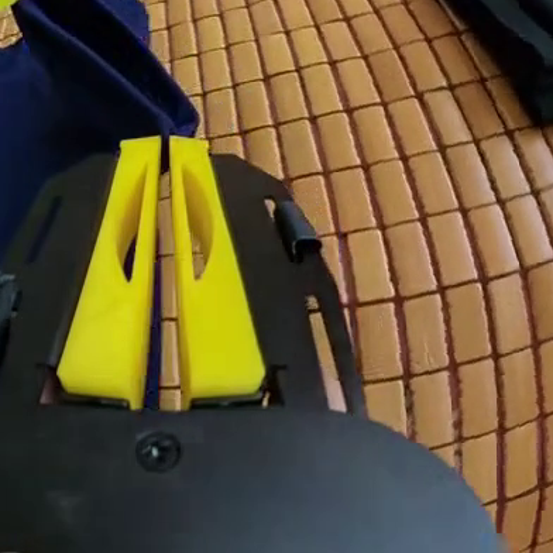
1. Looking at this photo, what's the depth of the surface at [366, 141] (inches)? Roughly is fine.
approximately 9 in
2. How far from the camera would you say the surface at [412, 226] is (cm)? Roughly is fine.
approximately 22 cm
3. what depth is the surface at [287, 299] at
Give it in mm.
approximately 80 mm
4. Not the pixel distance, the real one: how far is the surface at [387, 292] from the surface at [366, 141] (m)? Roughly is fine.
approximately 0.09 m
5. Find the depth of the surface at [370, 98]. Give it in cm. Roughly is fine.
approximately 24 cm
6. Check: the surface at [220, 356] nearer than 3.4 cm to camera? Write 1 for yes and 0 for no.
0
